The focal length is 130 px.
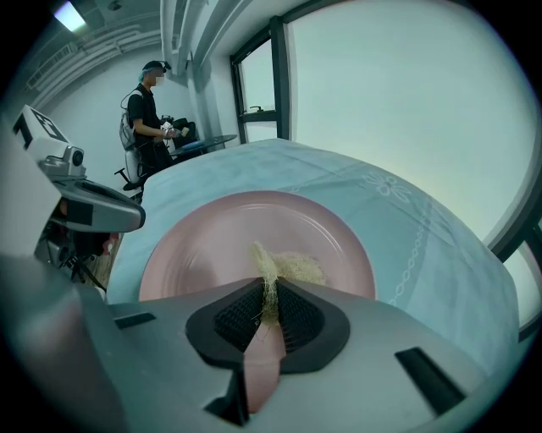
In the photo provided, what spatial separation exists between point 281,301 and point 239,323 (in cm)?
3.9

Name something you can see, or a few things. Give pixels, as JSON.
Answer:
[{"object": "person", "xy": [151, 95]}]

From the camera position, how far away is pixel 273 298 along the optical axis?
0.323ft

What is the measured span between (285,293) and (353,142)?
3.059 ft

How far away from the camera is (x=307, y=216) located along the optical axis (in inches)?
7.43

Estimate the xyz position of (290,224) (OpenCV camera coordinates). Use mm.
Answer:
(29, 15, 192)

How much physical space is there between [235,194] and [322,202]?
0.535 feet

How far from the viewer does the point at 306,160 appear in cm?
41.7

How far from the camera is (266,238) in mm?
184

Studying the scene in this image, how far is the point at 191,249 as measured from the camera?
0.165 m

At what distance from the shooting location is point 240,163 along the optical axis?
424 mm

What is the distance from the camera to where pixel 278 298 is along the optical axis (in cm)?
9.7

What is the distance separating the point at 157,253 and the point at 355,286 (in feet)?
0.773

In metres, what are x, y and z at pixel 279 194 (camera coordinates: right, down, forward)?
(0.015, -0.035, 0.211)

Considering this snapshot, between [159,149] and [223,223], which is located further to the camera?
[159,149]

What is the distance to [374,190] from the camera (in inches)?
10.43

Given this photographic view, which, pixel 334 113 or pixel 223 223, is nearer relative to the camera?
pixel 223 223

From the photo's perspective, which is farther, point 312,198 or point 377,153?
point 377,153
